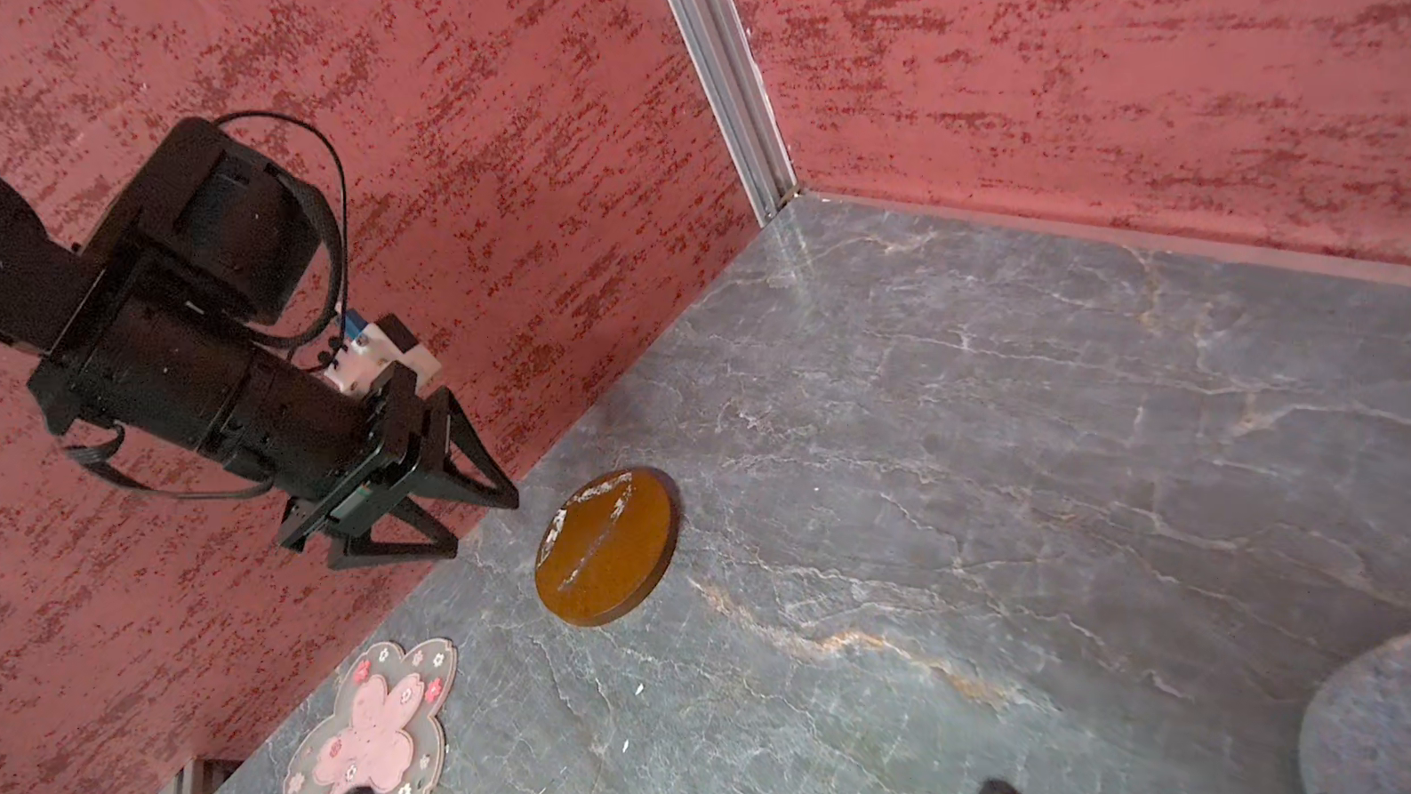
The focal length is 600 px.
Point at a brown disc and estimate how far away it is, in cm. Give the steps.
Position in the image: (608, 543)
Edges: (571, 623), (645, 468)
Apparent size = √((645 - 571)² + (623 - 468)²) = 172 px
Physical size ≈ 11.2 cm
Distance from the camera = focal length × physical size / apparent size = 600 × 11.2 / 172 = 39.1 cm
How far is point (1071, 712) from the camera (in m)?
0.236
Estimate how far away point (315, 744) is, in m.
0.450
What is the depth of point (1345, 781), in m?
0.188
